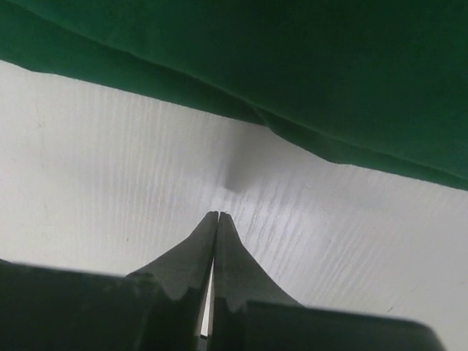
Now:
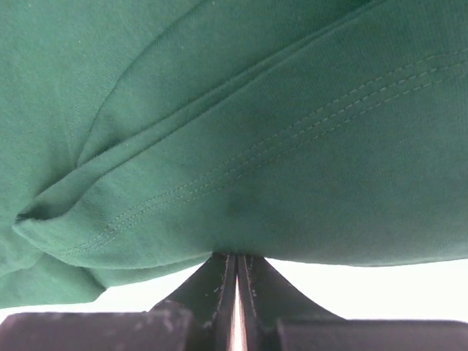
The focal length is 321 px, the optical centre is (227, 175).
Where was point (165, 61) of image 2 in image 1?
out of view
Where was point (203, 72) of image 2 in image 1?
out of view
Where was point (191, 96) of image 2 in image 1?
out of view
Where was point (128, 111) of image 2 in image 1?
out of view
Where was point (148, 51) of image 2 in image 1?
out of view
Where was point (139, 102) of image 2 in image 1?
out of view
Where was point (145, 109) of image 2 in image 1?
out of view
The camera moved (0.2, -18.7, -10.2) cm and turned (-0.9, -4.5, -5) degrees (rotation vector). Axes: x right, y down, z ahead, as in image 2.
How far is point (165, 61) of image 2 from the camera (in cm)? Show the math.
Match in image 1: out of view, so can't triangulate
Depth by eye ≈ 9.3 cm
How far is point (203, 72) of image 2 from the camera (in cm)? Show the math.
Match in image 1: out of view, so can't triangulate
Depth by eye ≈ 9.2 cm
